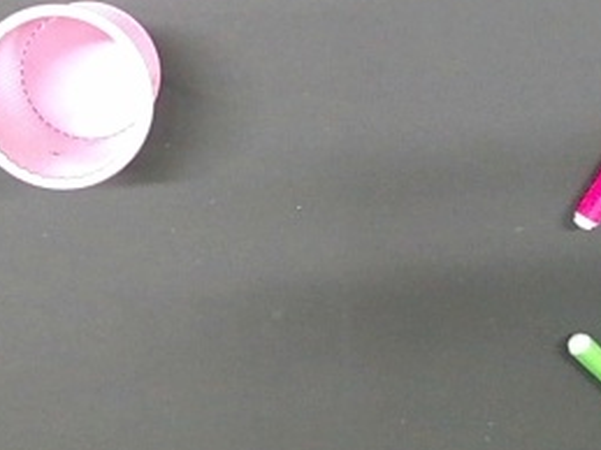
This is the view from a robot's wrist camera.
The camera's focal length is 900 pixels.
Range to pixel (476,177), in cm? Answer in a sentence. The estimated depth of pixel (476,177) from the camera is 55.7 cm.
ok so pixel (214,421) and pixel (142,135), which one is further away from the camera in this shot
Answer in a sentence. When pixel (214,421) and pixel (142,135) are compared by camera distance, the farther is pixel (214,421).
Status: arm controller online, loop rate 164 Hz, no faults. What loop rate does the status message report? 164 Hz
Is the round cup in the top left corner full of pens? No, the round cup in the top left corner is empty.
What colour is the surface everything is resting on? Dark grey
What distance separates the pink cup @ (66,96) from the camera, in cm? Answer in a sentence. The pink cup @ (66,96) sits 51.8 cm from the camera.
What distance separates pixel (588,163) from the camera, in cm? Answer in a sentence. From where the picture was taken, pixel (588,163) is about 56.0 cm away.
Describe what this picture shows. A pink cup sits at the top left of a plain dark surface, with the ends of a pink and a green pen-like object at the right edge.
